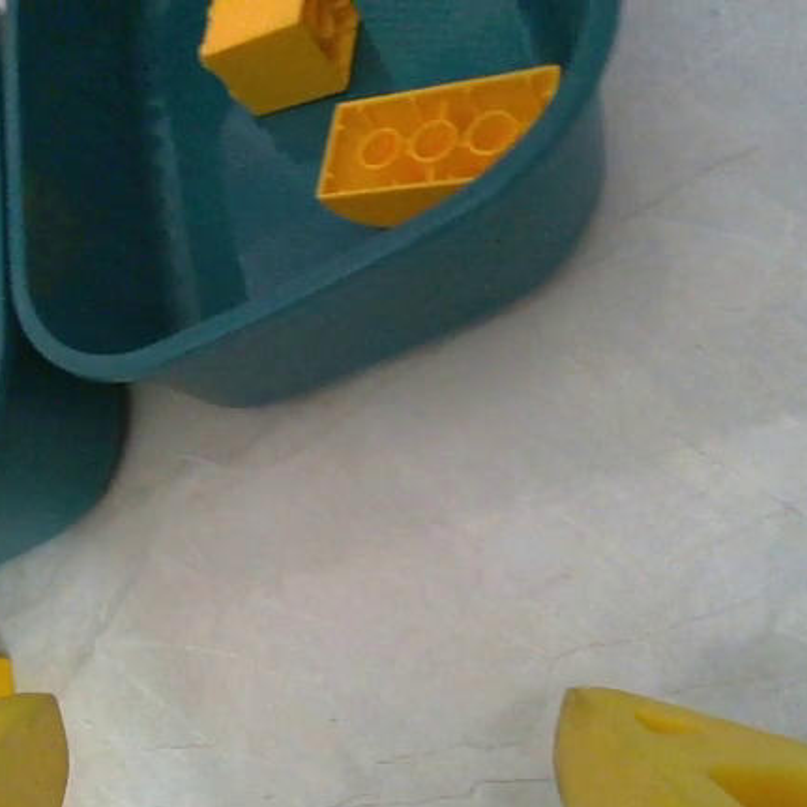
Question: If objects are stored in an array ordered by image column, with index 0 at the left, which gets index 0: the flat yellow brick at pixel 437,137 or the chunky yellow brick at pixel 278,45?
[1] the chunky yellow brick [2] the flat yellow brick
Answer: [1]

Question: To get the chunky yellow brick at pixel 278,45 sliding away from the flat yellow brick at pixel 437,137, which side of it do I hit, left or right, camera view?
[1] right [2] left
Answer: [1]

